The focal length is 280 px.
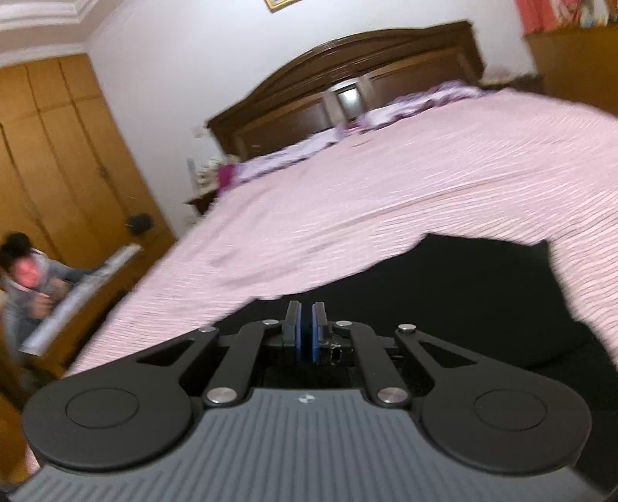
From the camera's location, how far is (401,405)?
0.05 m

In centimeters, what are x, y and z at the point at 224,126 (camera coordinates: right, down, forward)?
(-67.9, -92.7, 212.2)

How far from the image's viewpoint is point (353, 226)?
1.583ft

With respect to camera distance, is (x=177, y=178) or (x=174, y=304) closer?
(x=174, y=304)

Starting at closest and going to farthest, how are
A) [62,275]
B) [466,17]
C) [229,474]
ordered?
1. [229,474]
2. [62,275]
3. [466,17]

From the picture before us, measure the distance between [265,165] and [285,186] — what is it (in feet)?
2.06

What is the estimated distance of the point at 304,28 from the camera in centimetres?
171.3

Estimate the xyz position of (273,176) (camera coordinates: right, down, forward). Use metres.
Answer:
(-0.181, -0.332, 1.414)

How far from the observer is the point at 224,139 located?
7.101 ft

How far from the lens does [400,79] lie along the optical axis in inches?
67.23

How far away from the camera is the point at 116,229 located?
205.9 centimetres

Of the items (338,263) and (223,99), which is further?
(223,99)

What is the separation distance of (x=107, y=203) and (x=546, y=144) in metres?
2.75

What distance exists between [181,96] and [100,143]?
0.89 meters

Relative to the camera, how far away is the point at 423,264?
12.63 inches

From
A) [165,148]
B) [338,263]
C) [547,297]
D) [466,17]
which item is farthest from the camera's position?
[165,148]

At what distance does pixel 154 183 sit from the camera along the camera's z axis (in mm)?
2519

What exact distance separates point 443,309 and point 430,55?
6.806 feet

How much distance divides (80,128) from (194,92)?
112.4 centimetres

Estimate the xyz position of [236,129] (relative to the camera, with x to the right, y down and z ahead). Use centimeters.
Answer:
(-57.3, -89.3, 210.8)

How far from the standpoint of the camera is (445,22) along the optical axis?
1.50 metres

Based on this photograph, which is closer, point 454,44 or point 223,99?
point 454,44

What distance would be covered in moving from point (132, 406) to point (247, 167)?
1921mm
